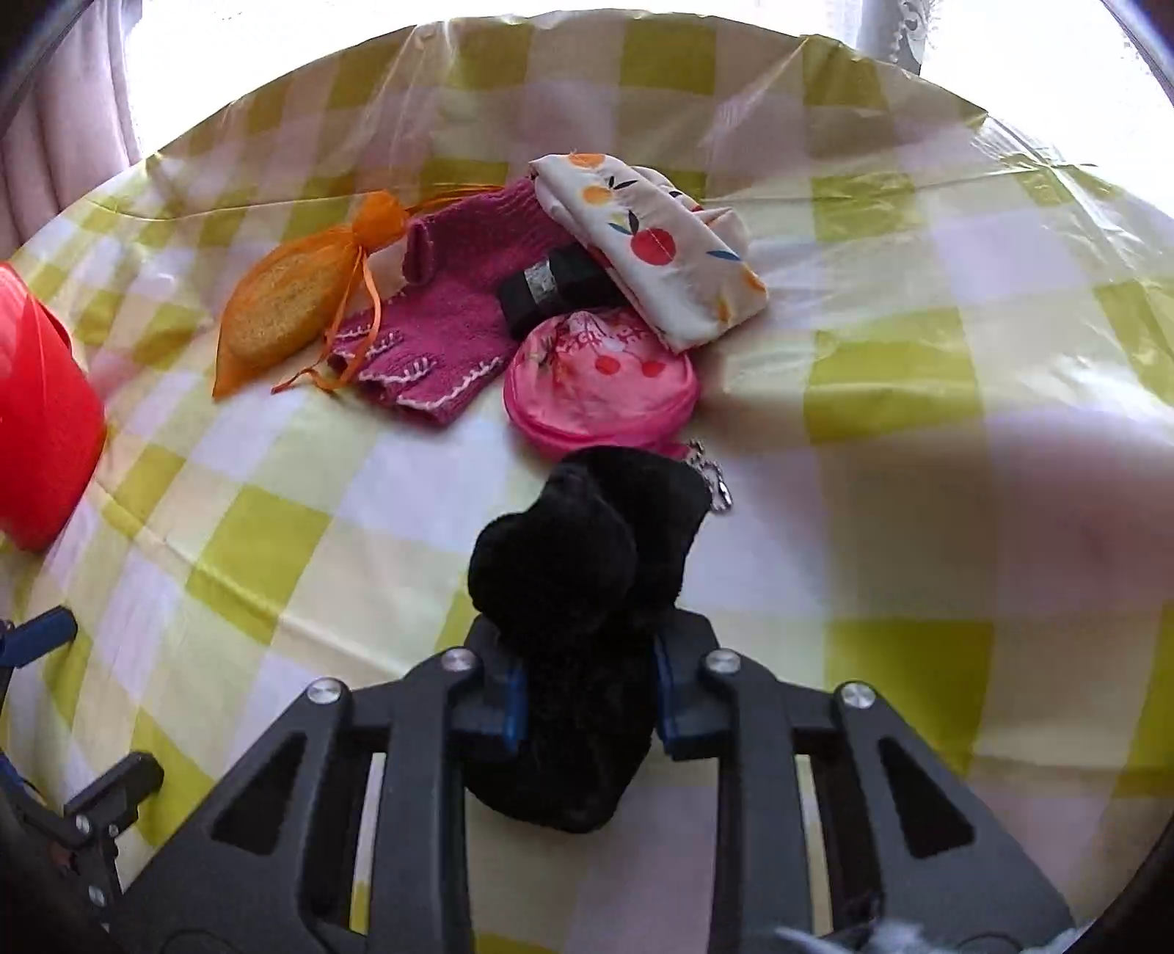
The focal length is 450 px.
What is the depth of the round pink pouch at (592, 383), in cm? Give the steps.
Physical size ≈ 7.1 cm
Endpoints: (503, 385), (699, 382)
Size in the image = √((699 - 503)² + (385 - 382)²) = 196 px
Distance = focal length × physical size / size in the image = 450 × 7.1 / 196 = 16.3 cm
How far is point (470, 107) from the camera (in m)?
0.206
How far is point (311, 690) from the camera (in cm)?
6.6
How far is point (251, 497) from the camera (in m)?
0.145
